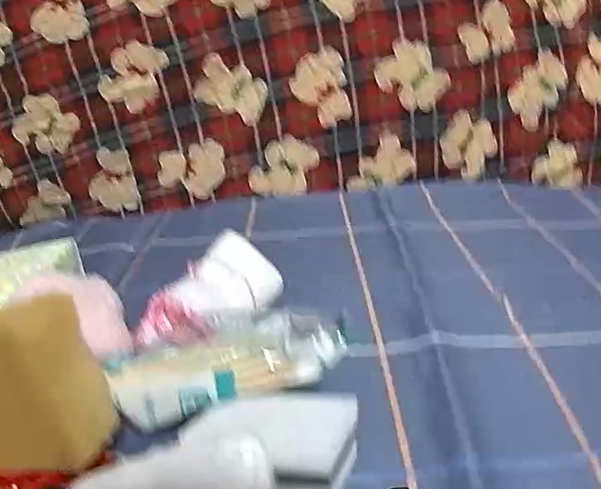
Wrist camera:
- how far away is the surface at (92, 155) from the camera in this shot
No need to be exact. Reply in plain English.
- The distance between the lens and the surface at (92, 155) is 0.51 m.
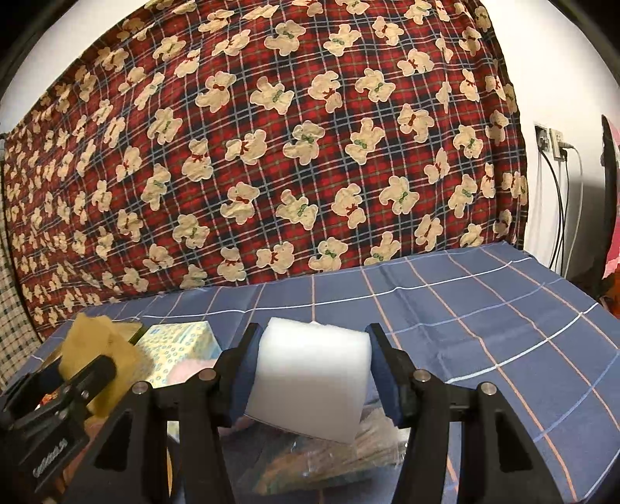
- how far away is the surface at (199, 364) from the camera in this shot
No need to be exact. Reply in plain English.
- The distance between the lens and the surface at (199, 364) is 0.16 m.
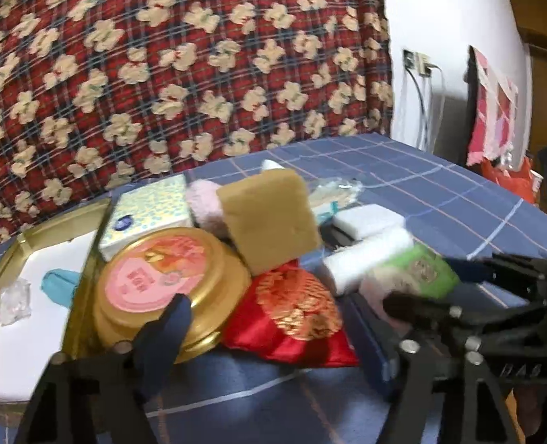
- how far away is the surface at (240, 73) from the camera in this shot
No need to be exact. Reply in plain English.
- The distance between the lens and the surface at (240, 73) is 0.46 m.
